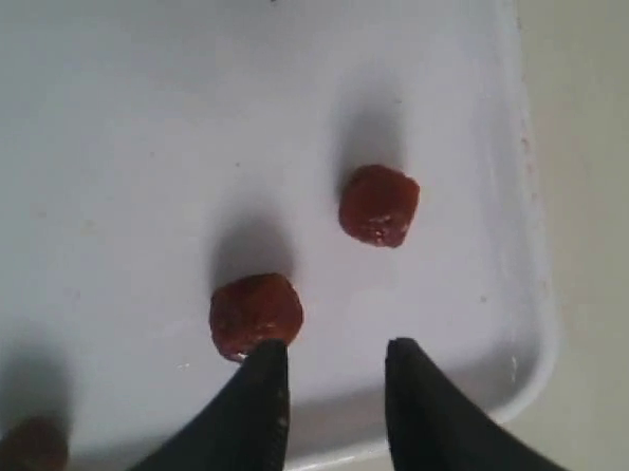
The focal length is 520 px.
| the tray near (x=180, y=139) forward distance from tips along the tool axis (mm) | 65 |
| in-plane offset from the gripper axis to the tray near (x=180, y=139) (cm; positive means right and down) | [-4.9, -4.3] |
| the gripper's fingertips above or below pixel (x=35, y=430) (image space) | above |
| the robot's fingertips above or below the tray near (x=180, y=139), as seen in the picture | below |
